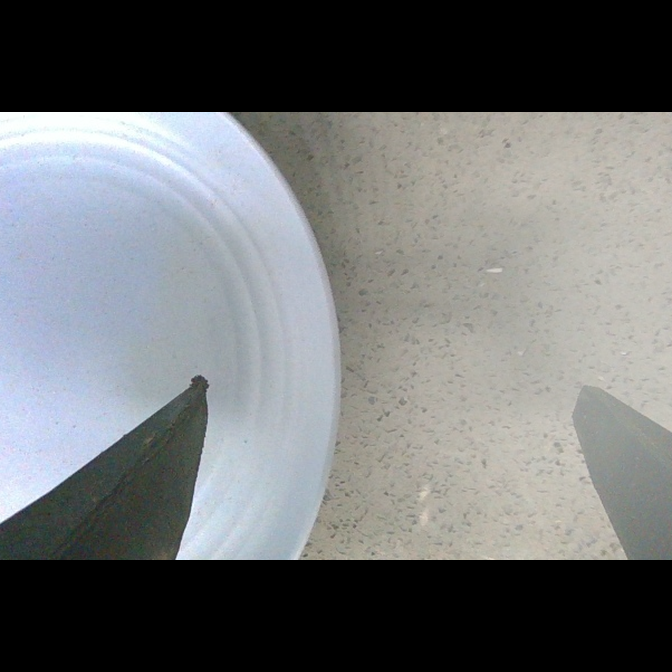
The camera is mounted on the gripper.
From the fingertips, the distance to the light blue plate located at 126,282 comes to 105 millimeters.
